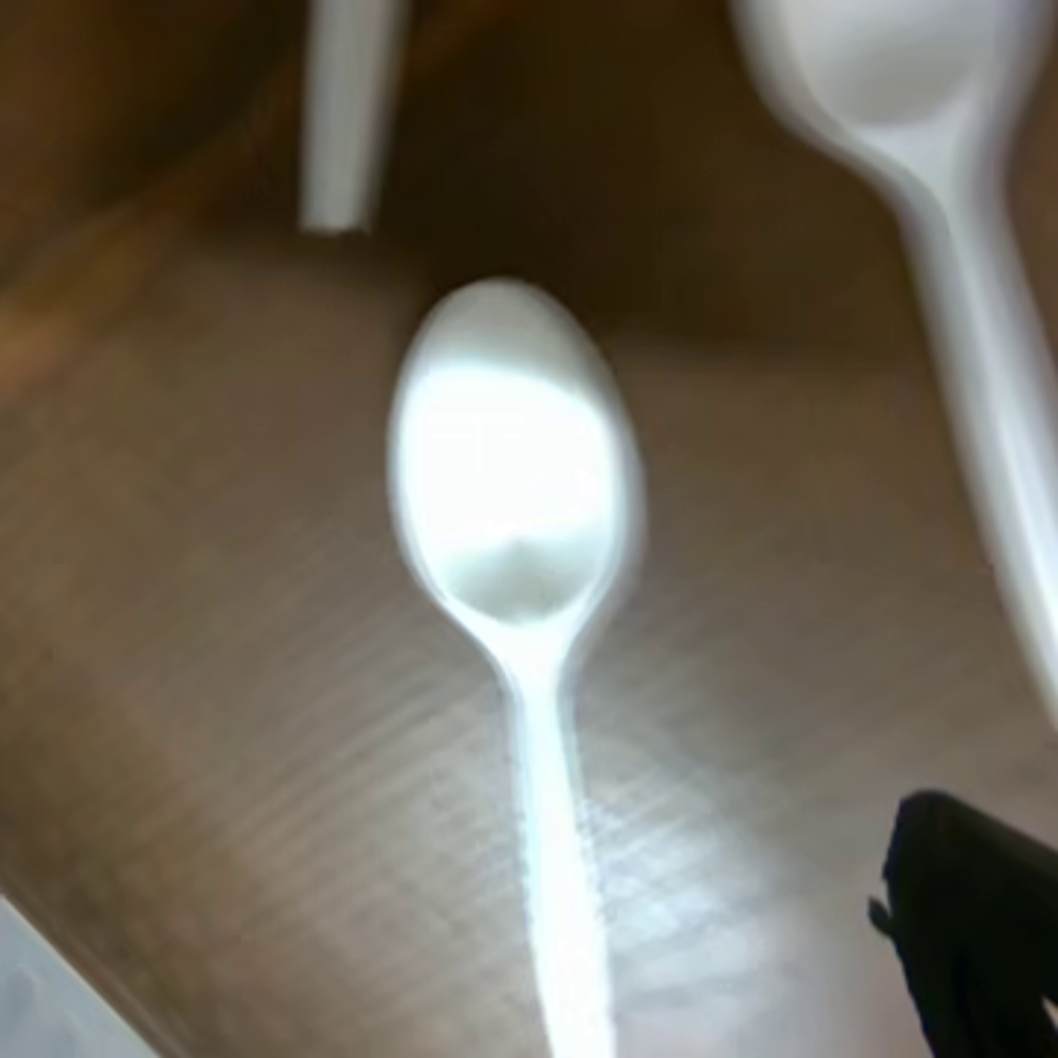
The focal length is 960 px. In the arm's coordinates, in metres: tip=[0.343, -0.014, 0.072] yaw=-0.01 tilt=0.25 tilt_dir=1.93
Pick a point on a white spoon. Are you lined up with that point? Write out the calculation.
White spoon: pixel (518, 495)
Spot straight below the gripper: (462, 630)
Error right in the image ≈ 0.009 m
Error up in the image ≈ 0.026 m
Image right, in the arm's axes = (cos(yaw), sin(yaw)) = (cos(-0.01), sin(-0.01)) = (1.000, -0.010)
Image up, in the arm's axes = (-sin(yaw), cos(yaw)) = (0.010, 1.000)
Move = error right × image right + error up × image up = 0.009 × (1.000, -0.010) + 0.026 × (0.010, 1.000) = (0.009, 0.026) m
New position = tip + move = (0.343, -0.014) + (0.009, 0.026) = (0.352, 0.012) m
Distance to move = √(0.009² + 0.026²) = 0.028 m
Lined up (within 0.02 m)? 0.028 ≥ 0.02, so no
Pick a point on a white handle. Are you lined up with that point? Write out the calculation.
White handle: pixel (1027, 474)
Spot straight below the gripper: (462, 630)
Error right in the image ≈ 0.094 m
Error up in the image ≈ 0.031 m
Image right, in the arm's axes = (cos(yaw), sin(yaw)) = (cos(-0.01), sin(-0.01)) = (1.000, -0.010)
Image up, in the arm's axes = (-sin(yaw), cos(yaw)) = (0.010, 1.000)
Move = error right × image right + error up × image up = 0.094 × (1.000, -0.010) + 0.031 × (0.010, 1.000) = (0.094, 0.030) m
New position = tip + move = (0.343, -0.014) + (0.094, 0.030) = (0.437, 0.016) m
Distance to move = √(0.094² + 0.030²) = 0.099 m
Lined up (within 0.02 m)? 0.099 ≥ 0.02, so no
